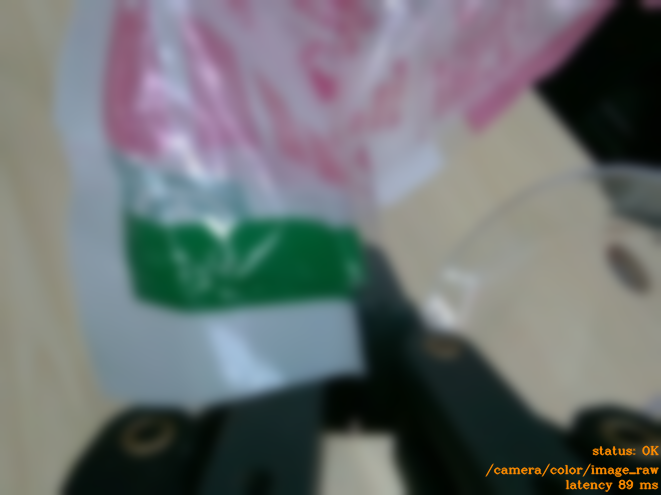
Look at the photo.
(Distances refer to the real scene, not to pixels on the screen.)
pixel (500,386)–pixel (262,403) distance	0.033 m
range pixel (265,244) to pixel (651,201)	0.100 m
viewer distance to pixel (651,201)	0.116 m
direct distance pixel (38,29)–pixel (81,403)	0.240 m
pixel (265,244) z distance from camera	0.073 m
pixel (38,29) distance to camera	0.275 m
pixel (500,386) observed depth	0.064 m
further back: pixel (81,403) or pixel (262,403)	Pixel (81,403)
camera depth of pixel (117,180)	0.068 m
